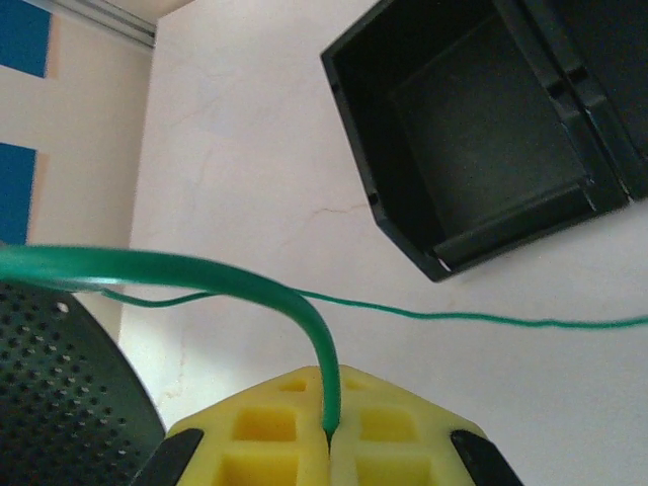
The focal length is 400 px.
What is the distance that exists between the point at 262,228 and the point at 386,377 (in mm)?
207

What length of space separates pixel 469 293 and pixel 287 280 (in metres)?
0.188

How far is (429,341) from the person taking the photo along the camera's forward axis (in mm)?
304

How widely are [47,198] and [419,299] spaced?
0.601m

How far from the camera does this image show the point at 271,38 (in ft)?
1.483

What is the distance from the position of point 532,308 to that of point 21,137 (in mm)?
696

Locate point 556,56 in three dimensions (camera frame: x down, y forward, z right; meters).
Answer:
(-0.090, 0.189, 0.112)

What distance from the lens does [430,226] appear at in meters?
0.286

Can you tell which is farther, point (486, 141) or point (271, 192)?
point (271, 192)

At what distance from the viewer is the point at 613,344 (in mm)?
230

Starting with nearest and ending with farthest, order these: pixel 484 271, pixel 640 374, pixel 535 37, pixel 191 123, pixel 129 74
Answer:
1. pixel 535 37
2. pixel 640 374
3. pixel 484 271
4. pixel 191 123
5. pixel 129 74

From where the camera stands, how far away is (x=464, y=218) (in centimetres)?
28.9

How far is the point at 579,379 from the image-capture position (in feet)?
0.784

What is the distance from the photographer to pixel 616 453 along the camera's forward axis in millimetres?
226

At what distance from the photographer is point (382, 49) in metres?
0.290

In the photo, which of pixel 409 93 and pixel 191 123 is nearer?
pixel 409 93

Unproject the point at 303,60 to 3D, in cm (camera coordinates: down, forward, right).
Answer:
(-19.2, 41.7, -2.0)

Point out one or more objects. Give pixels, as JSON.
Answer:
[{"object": "green cable", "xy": [151, 264]}]
